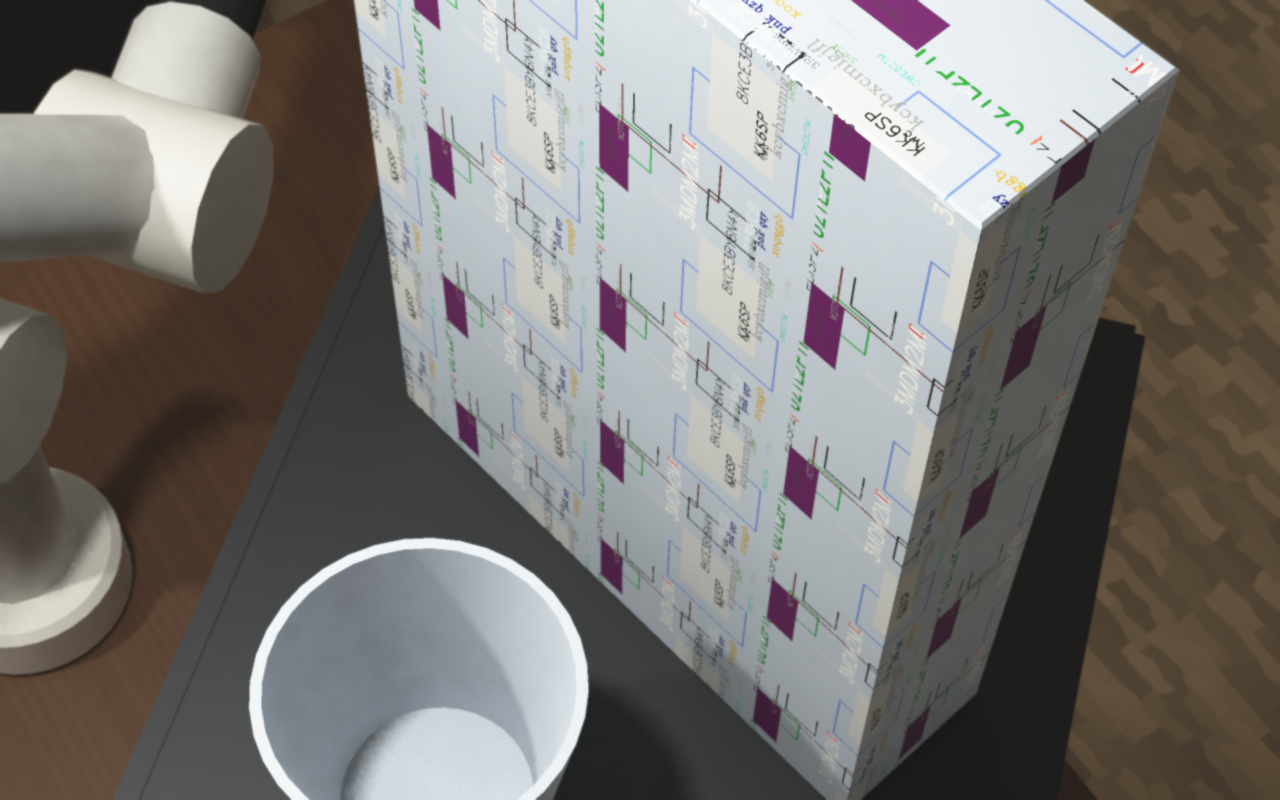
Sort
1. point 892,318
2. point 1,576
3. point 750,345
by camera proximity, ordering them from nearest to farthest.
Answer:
point 892,318
point 750,345
point 1,576

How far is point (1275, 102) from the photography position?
2223mm

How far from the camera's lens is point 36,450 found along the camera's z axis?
0.937 m

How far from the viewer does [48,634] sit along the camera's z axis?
38.80 inches

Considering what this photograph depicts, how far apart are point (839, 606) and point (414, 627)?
137 millimetres

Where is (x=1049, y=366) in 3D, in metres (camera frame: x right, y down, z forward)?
(0.093, -0.008, 0.511)

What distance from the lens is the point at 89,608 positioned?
993 millimetres

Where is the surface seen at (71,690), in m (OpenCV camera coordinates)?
(-0.255, 0.130, 1.006)

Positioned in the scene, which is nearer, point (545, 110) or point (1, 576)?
point (545, 110)

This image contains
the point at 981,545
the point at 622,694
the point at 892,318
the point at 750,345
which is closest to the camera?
the point at 892,318

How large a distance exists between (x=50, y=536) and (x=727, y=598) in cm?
44.1

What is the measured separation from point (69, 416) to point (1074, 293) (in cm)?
70.2

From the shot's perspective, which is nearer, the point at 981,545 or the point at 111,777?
the point at 981,545

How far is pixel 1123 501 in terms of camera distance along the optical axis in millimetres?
1975

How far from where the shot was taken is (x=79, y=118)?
2.774 ft

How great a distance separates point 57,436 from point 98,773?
17.8cm

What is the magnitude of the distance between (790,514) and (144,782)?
8.94 inches

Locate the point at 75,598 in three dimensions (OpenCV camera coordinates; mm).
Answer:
(-249, 88, 992)

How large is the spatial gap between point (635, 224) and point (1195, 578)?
149.6cm

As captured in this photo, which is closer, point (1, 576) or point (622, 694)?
point (622, 694)

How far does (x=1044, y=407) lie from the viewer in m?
0.530

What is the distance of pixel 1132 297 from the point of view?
2093 millimetres

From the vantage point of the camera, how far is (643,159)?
1.667 feet
